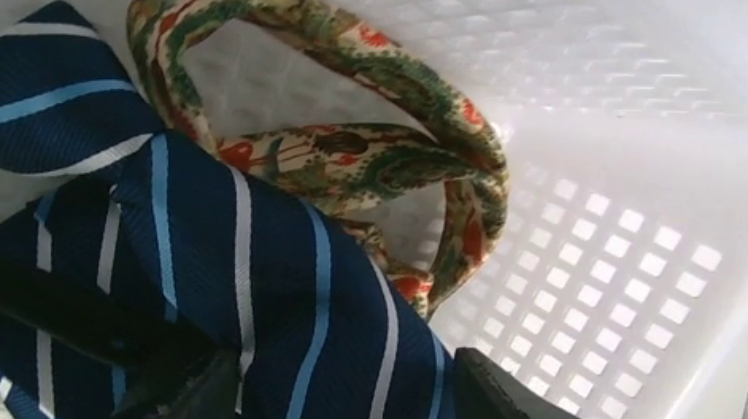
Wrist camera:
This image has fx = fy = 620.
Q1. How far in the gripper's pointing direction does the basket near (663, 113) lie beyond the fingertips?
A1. 8 cm

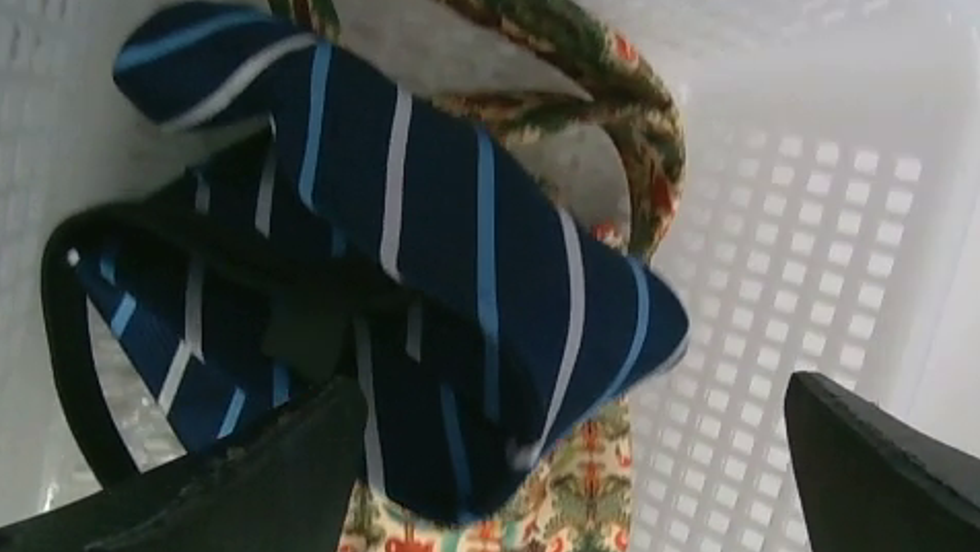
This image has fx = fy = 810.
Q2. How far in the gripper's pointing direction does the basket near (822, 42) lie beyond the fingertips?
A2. 14 cm

